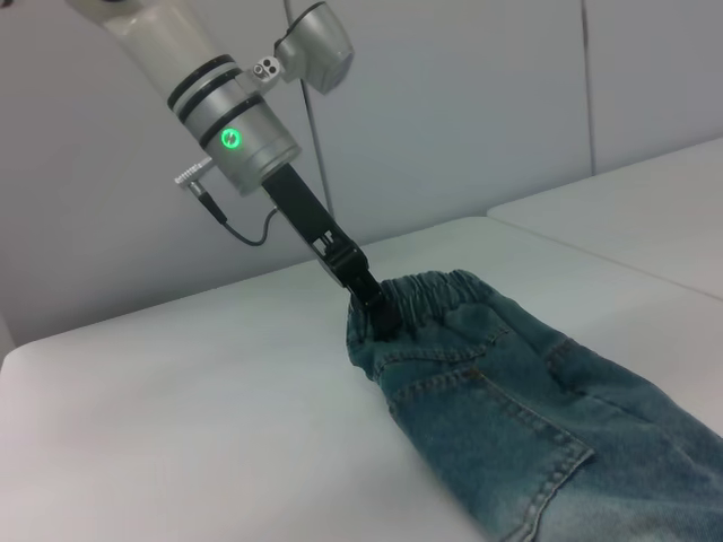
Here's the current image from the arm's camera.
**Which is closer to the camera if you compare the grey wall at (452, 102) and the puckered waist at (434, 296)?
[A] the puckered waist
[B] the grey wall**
A

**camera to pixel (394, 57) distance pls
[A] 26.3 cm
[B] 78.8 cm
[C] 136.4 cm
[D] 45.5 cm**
B

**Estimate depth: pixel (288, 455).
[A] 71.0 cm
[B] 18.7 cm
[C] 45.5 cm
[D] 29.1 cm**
C

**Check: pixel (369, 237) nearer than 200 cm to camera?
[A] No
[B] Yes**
B

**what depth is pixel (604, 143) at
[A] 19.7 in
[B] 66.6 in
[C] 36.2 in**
C

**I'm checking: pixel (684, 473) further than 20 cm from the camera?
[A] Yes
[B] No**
A

